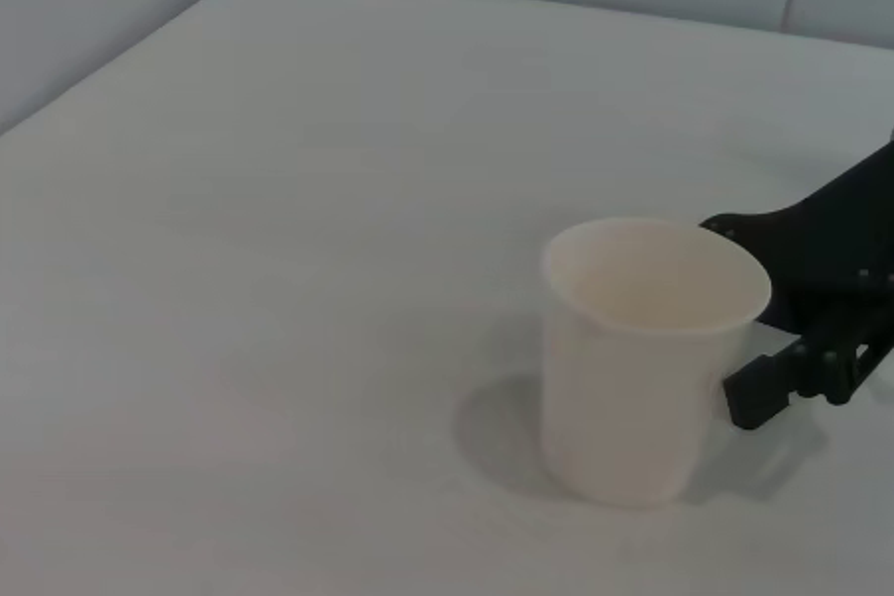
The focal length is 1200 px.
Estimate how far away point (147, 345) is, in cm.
49.4
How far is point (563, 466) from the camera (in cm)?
42.6
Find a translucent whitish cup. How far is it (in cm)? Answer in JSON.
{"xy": [657, 301], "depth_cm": 42.8}
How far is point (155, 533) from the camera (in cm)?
40.2
